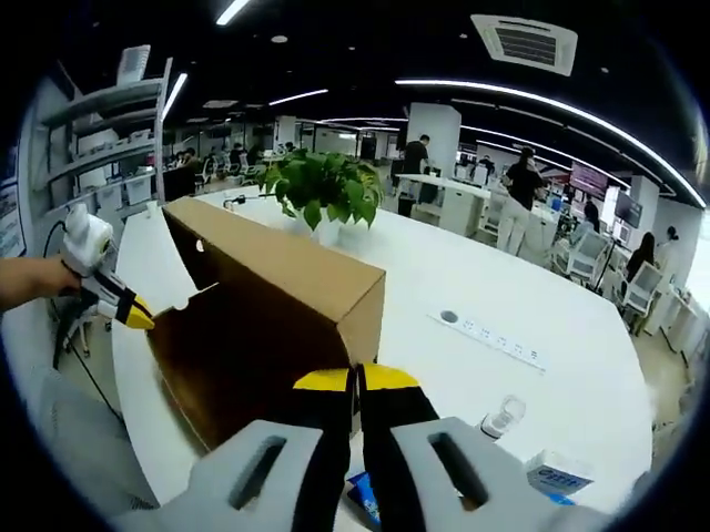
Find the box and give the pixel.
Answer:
(277, 299)

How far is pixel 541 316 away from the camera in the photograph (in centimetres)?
46.0

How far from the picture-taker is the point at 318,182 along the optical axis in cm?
58.2

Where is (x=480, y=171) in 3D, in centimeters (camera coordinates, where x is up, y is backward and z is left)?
(197.6, -430.0, -270.9)

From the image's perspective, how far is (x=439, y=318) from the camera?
452 millimetres

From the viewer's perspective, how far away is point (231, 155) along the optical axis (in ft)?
16.797

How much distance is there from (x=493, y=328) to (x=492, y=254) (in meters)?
0.469

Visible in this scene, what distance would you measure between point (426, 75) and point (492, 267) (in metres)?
4.182

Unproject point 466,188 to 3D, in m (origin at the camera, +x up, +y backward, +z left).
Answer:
(1.003, -2.850, -1.511)

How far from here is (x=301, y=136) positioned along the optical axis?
561.6 centimetres

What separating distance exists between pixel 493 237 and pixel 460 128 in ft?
13.483

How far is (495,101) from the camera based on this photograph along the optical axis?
10.536ft

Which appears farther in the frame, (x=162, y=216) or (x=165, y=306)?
(x=162, y=216)

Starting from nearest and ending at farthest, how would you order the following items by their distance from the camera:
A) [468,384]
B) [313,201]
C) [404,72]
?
[468,384]
[313,201]
[404,72]

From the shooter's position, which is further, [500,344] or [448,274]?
[448,274]

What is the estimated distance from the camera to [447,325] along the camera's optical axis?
43.3 centimetres

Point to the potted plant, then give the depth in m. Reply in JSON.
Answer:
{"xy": [324, 191], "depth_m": 0.601}

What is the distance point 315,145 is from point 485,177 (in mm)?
4295

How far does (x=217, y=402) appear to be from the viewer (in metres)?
0.233
